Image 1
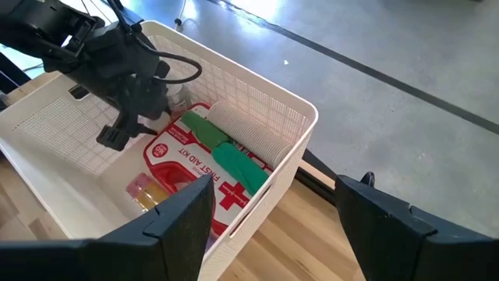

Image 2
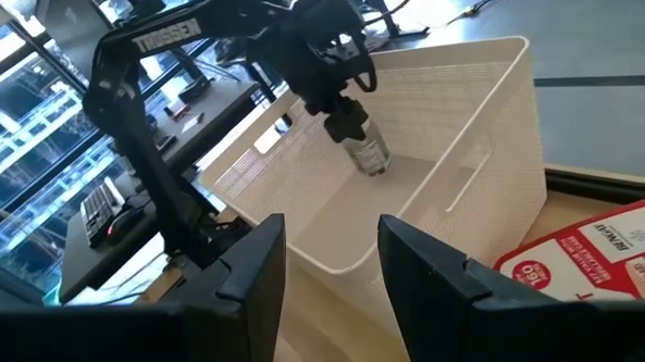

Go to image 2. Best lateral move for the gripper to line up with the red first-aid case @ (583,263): right.
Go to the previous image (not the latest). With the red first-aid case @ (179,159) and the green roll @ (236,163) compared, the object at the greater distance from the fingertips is the red first-aid case.
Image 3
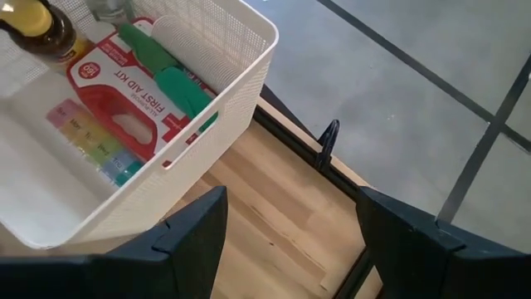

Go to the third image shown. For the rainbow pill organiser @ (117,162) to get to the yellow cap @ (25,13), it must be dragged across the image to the left.
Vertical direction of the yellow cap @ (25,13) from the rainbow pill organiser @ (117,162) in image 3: up
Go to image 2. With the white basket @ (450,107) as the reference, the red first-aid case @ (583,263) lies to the right in the picture.
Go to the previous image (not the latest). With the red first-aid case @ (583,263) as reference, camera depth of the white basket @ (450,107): farther.
